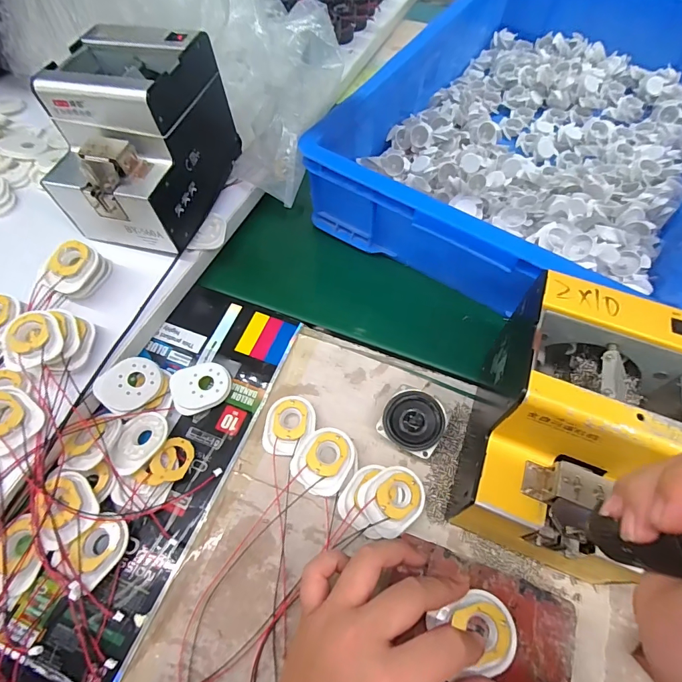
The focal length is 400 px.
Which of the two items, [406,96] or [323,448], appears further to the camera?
[406,96]

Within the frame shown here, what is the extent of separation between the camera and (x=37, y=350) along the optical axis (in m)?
0.36

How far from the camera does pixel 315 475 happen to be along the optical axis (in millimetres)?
355

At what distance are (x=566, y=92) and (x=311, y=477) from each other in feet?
2.24

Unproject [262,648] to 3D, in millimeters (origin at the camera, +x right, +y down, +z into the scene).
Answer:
(-60, 235, 304)

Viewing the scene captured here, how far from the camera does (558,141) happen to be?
58.0 centimetres

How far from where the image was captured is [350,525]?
0.33 metres

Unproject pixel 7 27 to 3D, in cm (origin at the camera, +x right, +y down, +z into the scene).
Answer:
(-45.9, -43.1, 55.3)

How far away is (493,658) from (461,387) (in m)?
0.22

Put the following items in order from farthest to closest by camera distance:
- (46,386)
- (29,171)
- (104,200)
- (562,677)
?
(29,171), (104,200), (46,386), (562,677)

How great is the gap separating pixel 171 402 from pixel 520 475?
320 millimetres

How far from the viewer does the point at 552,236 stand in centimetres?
41.3

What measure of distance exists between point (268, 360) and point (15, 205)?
395 millimetres

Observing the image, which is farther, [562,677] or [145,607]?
[145,607]

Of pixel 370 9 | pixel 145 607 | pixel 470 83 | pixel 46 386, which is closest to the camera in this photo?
pixel 145 607

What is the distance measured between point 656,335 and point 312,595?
1.001ft

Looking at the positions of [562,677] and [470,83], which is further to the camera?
[470,83]

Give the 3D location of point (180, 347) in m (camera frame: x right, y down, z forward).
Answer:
(-0.173, 0.007, 0.430)

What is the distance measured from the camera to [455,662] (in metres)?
0.23

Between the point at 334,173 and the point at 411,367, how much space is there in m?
0.23

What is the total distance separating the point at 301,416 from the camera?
0.39 meters

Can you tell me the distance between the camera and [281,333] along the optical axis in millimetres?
436

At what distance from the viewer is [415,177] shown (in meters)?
0.51
